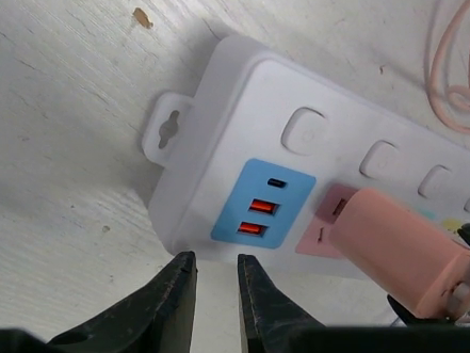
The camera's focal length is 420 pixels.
1. Confirm or deny: the pink adapter is wider than 10 mm. Return a boolean.
true
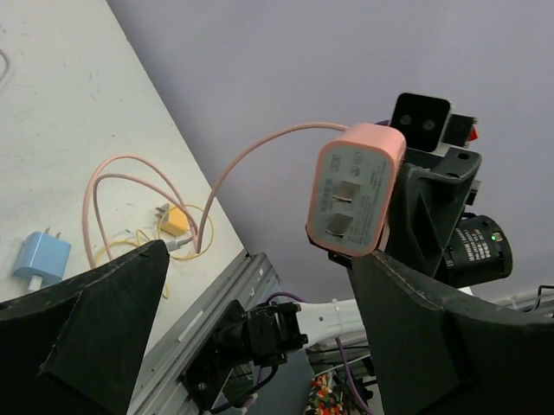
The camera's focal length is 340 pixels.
2. Confirm or deny: the yellow plug is wider than 100 mm. Return a boolean.
false
